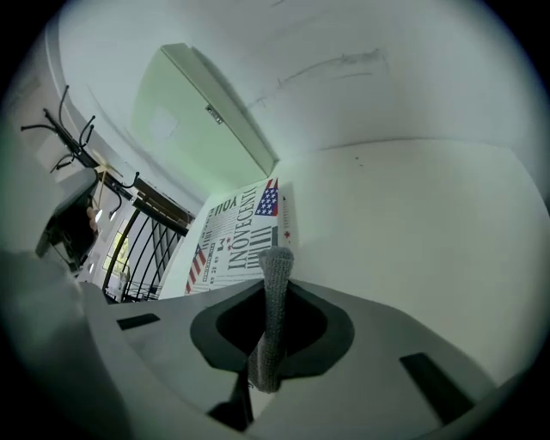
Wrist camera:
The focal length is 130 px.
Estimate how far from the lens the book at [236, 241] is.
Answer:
7 in.
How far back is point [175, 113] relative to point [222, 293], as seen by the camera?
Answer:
3 in.
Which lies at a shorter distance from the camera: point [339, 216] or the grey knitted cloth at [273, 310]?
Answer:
The grey knitted cloth at [273, 310].
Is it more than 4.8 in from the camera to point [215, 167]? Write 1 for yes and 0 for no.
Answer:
1
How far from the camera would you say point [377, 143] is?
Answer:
7 in.
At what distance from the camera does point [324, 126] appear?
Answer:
8 in.
